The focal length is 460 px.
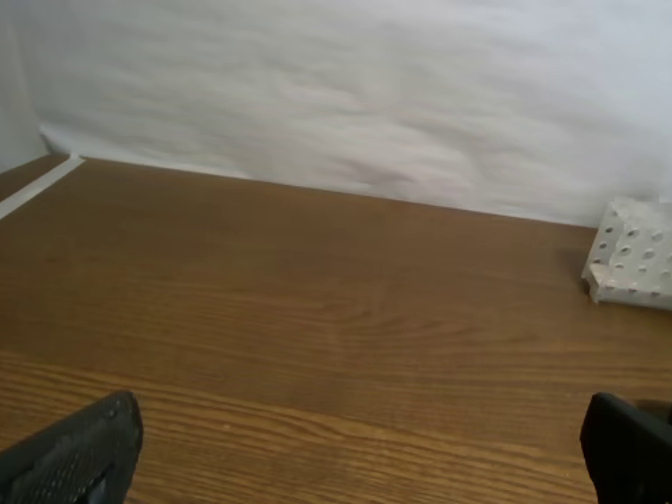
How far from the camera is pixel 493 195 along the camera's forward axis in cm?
60.3

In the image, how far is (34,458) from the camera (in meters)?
0.073

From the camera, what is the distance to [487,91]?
54.1 cm

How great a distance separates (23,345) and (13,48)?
50.3 cm

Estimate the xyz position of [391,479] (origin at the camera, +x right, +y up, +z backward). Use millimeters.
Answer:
(34, -138, -272)

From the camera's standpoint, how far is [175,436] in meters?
0.293

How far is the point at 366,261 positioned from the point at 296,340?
147 millimetres

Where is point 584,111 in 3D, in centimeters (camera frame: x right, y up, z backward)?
(30.0, 17.0, -53.0)

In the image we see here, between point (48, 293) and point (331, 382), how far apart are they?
271mm

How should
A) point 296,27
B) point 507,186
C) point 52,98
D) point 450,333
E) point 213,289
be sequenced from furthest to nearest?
1. point 52,98
2. point 507,186
3. point 296,27
4. point 213,289
5. point 450,333

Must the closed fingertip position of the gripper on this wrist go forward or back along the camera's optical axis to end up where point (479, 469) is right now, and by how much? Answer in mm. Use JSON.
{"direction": "forward", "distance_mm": 183}

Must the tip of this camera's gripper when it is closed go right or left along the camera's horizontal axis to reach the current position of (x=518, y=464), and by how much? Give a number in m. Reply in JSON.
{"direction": "right", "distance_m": 0.113}

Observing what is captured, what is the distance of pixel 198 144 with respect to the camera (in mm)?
659

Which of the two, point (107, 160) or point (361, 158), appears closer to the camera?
point (361, 158)

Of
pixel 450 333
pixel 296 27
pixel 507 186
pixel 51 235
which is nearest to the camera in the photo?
pixel 450 333

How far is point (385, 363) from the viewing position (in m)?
0.358

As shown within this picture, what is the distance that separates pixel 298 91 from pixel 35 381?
1.410 ft

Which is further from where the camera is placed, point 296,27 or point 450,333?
point 296,27

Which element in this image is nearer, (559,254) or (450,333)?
(450,333)

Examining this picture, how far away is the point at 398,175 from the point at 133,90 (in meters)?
0.386

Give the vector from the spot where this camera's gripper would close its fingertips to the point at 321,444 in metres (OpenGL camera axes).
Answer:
(-0.014, -0.088, -0.195)

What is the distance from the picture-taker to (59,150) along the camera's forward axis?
713 millimetres

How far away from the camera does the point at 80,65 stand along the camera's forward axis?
0.640 metres

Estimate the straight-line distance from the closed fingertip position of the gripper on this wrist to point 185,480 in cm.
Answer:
21.7

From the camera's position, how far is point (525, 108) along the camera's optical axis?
0.541 metres

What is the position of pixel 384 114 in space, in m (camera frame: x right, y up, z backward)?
(0.063, 0.177, -0.581)

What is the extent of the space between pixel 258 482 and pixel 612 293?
0.373m
